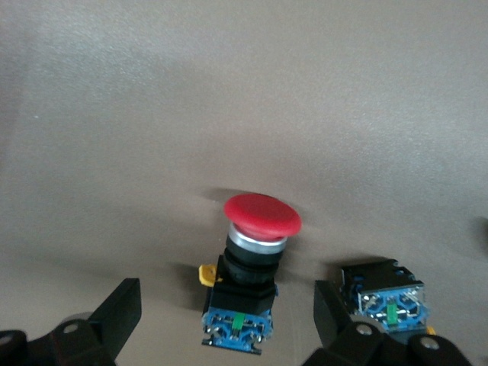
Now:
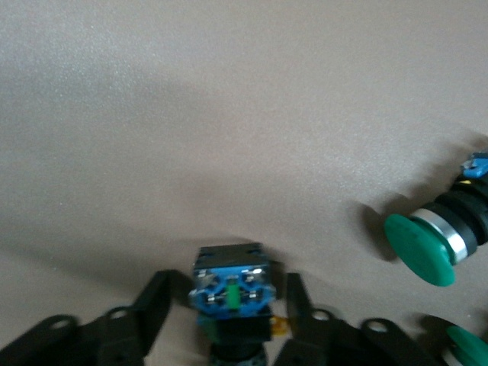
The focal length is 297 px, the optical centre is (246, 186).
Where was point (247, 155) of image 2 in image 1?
[386, 186]
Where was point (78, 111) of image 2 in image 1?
[237, 160]
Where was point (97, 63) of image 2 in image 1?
[254, 117]
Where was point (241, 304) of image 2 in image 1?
[399, 319]
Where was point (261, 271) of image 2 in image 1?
[415, 292]
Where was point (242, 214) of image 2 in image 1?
[380, 237]
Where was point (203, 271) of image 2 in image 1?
[366, 294]
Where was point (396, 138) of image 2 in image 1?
out of view
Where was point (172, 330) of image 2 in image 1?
[316, 335]
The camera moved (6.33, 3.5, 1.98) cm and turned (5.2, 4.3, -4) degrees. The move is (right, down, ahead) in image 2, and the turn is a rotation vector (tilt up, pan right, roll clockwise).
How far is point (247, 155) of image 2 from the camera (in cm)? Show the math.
Match in image 1: (386, 186)
Lens distortion: small
Corrected for the turn = (386, 186) rotated by (-5.2, -4.3, 4) degrees = (359, 221)
Parallax in x = 359 − 247 = 112 px
Pixels from centre = 359 − 246 = 113 px
Depth = (focal length × move right − pixels from centre × move ahead) / parallax = (297 × 6.33 − 113 × 1.98) / 112 = (1880.01 − 223.74) / 112 = 1656.27 / 112 = 14.8 cm
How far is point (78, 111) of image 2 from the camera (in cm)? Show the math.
Match in image 1: (237, 160)
Lens distortion: small
Corrected for the turn = (237, 160) rotated by (-5.2, -4.3, 4) degrees = (216, 186)
Parallax in x = 216 − 78 = 138 px
Pixels from centre = 216 − 246 = -30 px
Depth = (focal length × move right − pixels from centre × move ahead) / parallax = (297 × 6.33 − (-30) × 1.98) / 138 = (1880.01 − (-59.4)) / 138 = 1939.41 / 138 = 14.1 cm
